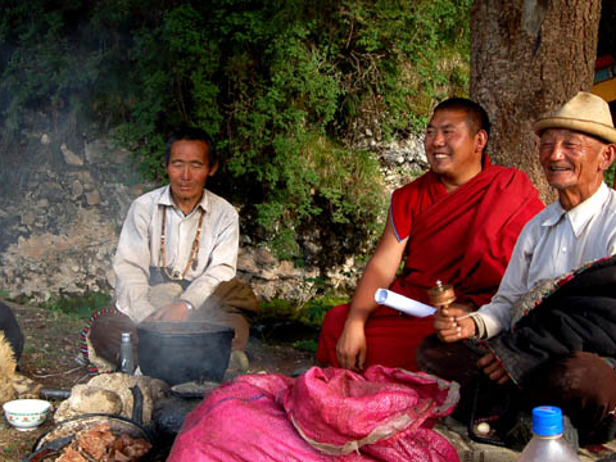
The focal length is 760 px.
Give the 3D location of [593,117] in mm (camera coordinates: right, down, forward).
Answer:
(1208, -484, 3298)

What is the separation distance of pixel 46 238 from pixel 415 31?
4625 mm

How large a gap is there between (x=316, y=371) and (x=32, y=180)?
256 inches

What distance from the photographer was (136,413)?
11.5ft

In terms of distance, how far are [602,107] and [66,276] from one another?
20.5ft

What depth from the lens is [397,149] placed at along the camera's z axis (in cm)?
834

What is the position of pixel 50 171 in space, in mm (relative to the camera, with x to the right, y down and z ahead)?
(-2882, -668, 8268)

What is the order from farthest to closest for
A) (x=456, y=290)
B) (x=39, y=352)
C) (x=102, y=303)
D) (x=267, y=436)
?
(x=102, y=303) → (x=39, y=352) → (x=456, y=290) → (x=267, y=436)

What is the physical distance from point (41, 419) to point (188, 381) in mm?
775

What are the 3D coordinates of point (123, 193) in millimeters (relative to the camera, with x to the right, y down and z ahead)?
(-1978, -406, 7987)

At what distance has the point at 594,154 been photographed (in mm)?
3320

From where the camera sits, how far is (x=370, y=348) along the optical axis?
406cm

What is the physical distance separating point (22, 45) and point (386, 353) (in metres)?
6.24

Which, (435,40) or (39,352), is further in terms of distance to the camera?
(435,40)

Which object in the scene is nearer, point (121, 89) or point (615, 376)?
point (615, 376)

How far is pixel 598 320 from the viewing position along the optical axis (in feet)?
9.85

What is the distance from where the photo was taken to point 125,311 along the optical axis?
4.83 metres

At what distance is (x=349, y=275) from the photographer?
7.99m

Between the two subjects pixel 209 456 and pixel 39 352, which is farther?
pixel 39 352

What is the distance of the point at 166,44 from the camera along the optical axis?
7.61m

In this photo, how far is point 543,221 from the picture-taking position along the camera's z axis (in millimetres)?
3499

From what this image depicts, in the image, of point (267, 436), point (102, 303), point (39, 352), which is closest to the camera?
point (267, 436)

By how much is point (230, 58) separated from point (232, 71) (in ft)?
0.43
